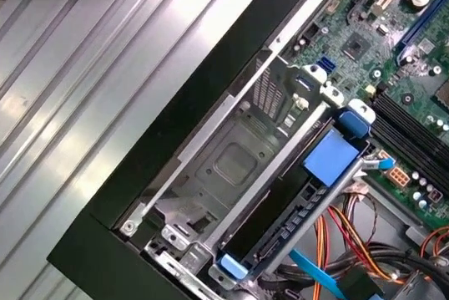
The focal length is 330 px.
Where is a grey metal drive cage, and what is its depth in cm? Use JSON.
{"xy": [228, 170], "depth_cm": 34.2}
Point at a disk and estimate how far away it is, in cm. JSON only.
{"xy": [282, 212], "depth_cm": 19.1}
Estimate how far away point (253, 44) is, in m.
0.170
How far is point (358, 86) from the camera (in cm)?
32.2
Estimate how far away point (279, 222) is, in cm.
19.1
